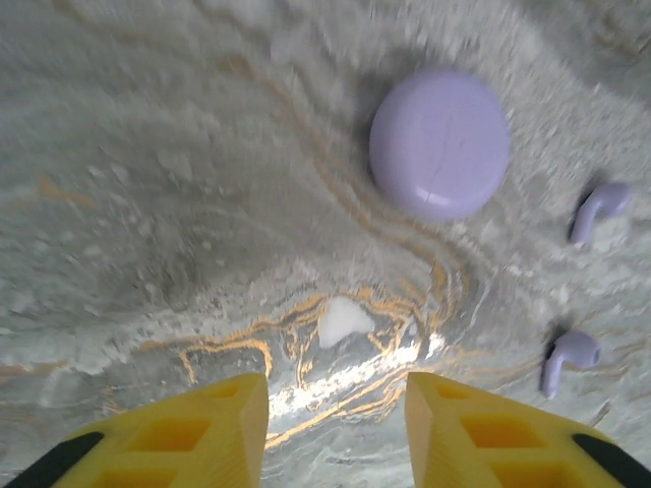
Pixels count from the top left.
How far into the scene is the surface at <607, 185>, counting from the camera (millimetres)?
172
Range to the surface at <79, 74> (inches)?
4.3
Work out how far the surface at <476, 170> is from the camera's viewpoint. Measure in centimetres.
12.9
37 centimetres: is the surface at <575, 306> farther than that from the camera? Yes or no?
no
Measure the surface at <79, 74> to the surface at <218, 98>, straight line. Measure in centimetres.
3.8
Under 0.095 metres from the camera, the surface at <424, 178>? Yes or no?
no
